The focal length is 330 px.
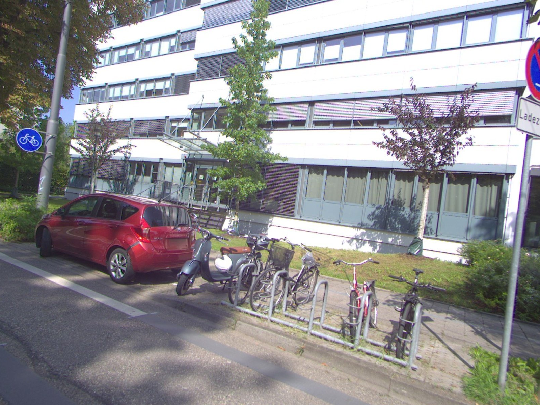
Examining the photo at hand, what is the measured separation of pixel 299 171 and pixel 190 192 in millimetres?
6652

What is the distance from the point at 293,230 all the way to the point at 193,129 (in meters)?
9.19

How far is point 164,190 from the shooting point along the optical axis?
19.5m

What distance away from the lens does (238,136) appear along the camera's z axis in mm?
14429

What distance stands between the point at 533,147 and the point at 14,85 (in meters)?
13.9

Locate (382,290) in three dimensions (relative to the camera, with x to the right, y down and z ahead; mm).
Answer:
(2743, 2072, 8196)

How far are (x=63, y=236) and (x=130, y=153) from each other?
18.9 metres

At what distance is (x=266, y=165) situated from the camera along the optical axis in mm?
17685

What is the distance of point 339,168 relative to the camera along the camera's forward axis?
1593 centimetres

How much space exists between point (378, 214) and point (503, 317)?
795 centimetres

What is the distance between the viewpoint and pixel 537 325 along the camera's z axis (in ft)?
22.0

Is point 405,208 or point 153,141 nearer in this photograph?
point 405,208

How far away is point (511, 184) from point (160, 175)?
20.8 metres

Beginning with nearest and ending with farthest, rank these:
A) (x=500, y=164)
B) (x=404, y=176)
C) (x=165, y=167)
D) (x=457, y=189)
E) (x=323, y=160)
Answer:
(x=500, y=164) < (x=457, y=189) < (x=404, y=176) < (x=323, y=160) < (x=165, y=167)

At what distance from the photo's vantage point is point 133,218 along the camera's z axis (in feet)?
19.2

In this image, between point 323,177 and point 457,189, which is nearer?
point 457,189

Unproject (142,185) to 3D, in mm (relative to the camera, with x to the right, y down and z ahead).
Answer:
(-9728, -1256, 25191)

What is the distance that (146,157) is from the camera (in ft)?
82.2

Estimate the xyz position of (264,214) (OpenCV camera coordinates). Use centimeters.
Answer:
(-30, 61, 1746)

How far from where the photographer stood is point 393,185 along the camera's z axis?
14.5 metres

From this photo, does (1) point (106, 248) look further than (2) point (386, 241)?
No

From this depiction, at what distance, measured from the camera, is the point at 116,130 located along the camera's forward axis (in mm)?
27267

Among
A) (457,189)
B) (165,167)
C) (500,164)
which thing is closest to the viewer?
(500,164)
